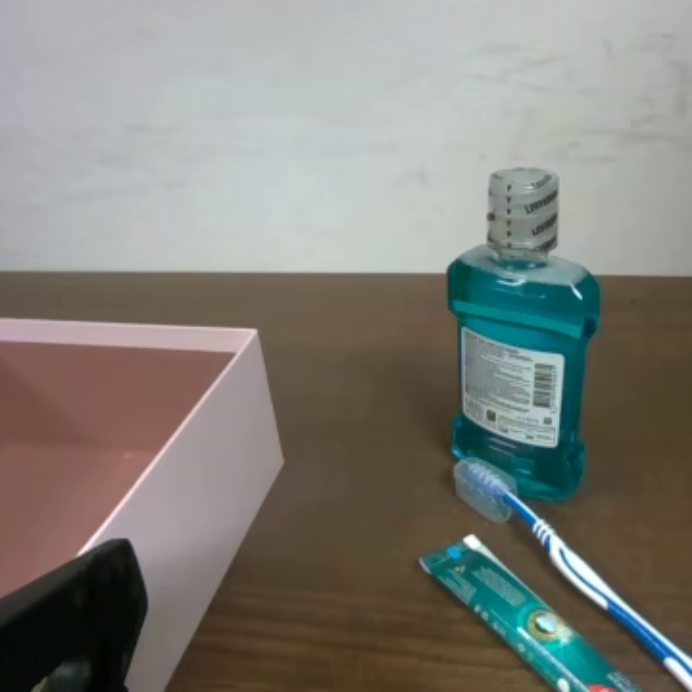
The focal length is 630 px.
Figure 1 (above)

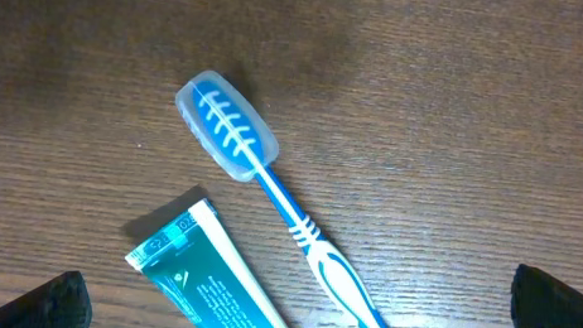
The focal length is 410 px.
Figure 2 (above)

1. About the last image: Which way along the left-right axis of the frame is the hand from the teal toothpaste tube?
right
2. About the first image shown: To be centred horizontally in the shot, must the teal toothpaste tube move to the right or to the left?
left
